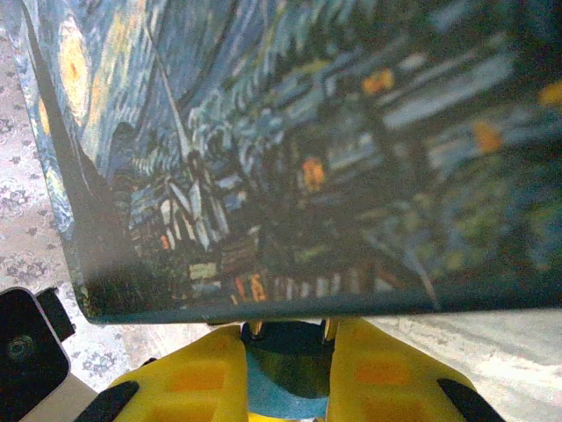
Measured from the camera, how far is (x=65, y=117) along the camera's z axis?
0.10m

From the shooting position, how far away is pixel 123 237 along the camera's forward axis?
0.275 ft

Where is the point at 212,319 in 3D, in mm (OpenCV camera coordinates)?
(-14, 21, 68)

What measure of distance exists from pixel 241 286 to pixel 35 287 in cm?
60.3

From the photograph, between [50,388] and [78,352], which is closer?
[50,388]

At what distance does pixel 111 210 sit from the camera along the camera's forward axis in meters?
0.09

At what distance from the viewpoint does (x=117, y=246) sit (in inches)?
3.41

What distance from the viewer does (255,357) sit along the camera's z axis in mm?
77

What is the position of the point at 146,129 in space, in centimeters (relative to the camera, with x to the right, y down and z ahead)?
(-2.8, -1.7, 7.1)

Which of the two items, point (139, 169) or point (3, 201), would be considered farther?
point (3, 201)

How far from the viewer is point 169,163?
2.65 inches

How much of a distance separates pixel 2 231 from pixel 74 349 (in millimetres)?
212

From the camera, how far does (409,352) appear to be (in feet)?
0.23

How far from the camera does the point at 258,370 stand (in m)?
0.07

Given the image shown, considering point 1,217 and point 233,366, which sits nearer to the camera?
point 233,366

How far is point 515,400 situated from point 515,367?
1.0 cm

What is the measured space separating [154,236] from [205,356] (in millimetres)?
28
